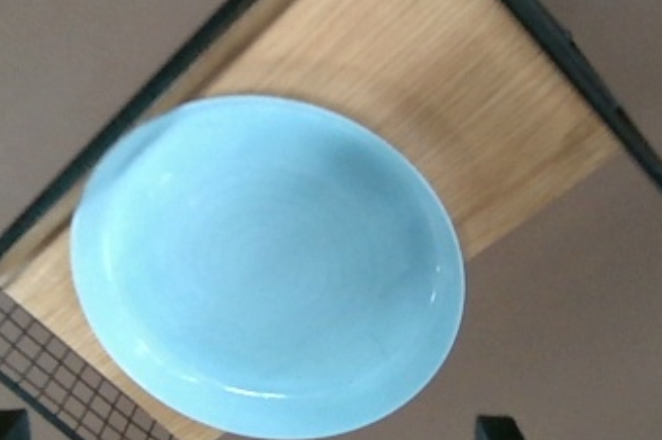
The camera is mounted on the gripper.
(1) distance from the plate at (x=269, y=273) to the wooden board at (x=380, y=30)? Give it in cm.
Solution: Best guess: 13.4cm.
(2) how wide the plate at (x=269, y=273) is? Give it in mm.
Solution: I'd say 181mm.
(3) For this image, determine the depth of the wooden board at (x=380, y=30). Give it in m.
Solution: Its depth is about 0.312m.
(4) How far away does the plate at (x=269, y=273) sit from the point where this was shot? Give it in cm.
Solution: That's 37.1cm.
